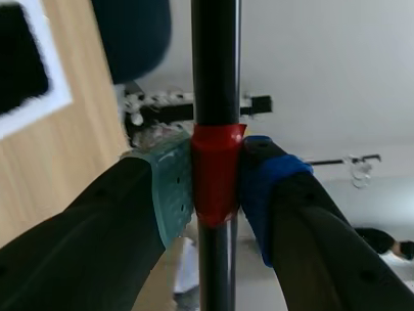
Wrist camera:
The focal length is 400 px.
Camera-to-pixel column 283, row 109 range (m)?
2.19 meters
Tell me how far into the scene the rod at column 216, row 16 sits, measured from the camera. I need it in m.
0.10 meters
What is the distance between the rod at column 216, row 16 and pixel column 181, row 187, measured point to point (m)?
0.05 meters
